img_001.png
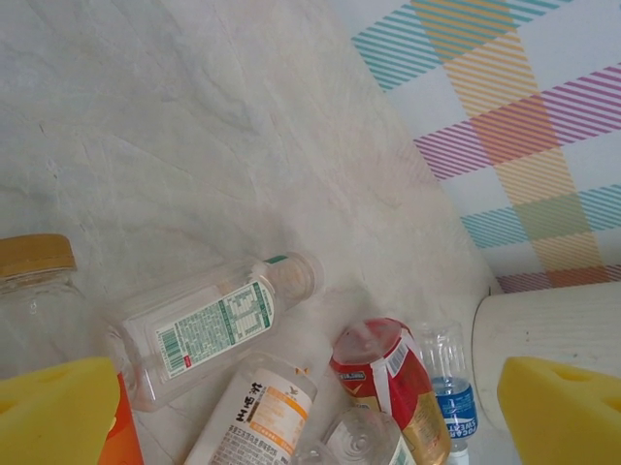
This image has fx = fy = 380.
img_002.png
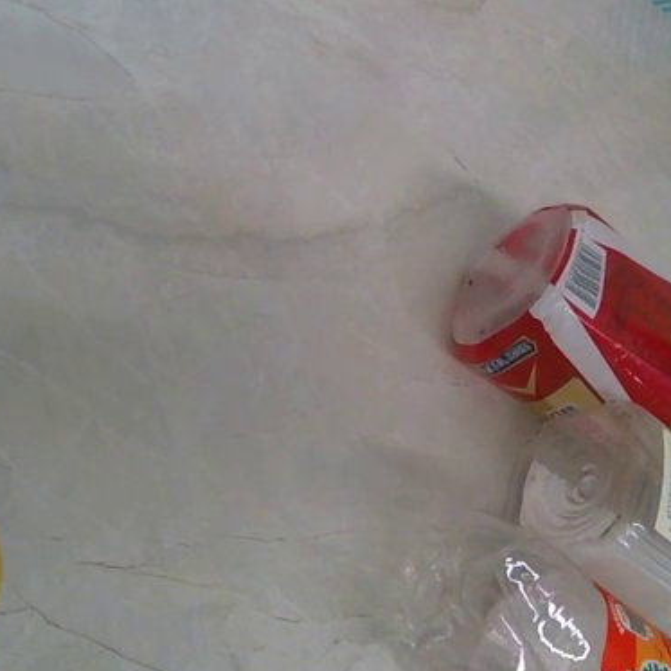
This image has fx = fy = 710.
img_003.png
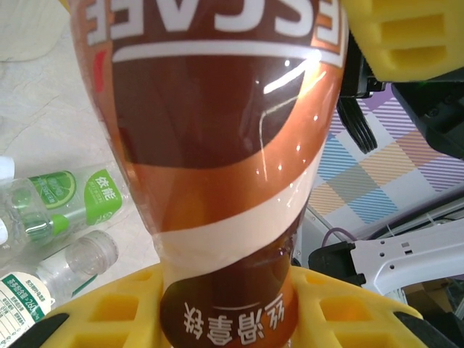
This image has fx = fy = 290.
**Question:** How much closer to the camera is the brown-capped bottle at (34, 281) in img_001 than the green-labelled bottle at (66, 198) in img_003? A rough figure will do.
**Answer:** 84 mm

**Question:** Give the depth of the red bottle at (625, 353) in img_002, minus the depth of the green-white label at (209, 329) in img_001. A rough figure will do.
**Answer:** 49 mm

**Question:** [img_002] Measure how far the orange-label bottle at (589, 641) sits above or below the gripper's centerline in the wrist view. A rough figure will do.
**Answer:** 109 mm down

